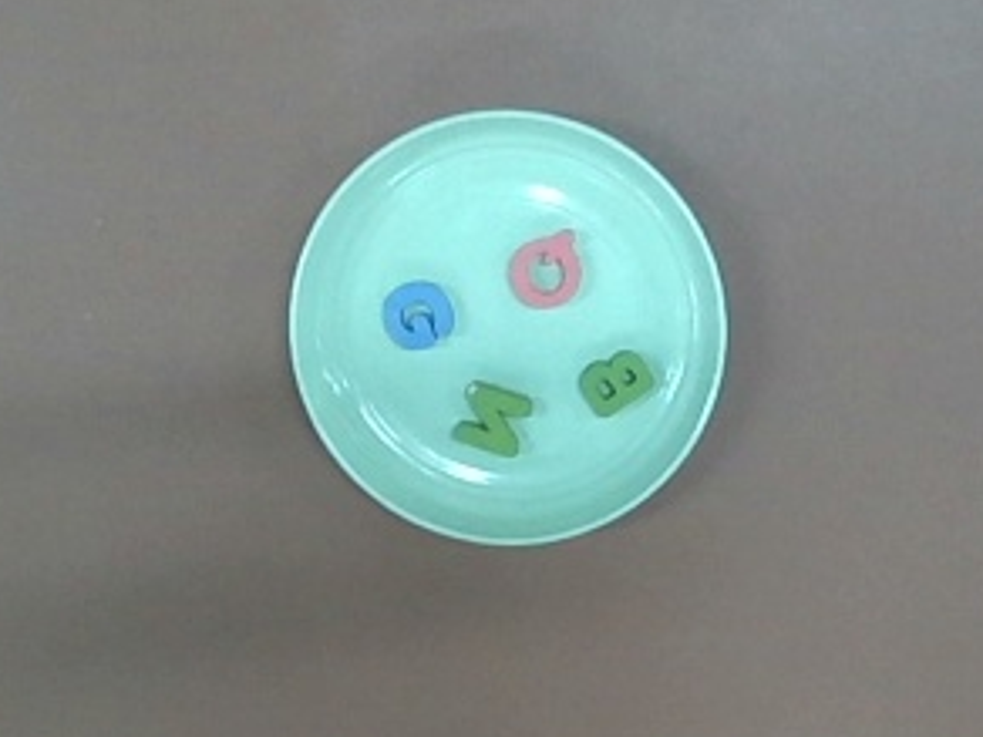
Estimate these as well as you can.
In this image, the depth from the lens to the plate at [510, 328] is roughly 611 mm.
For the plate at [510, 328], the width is 198 mm.
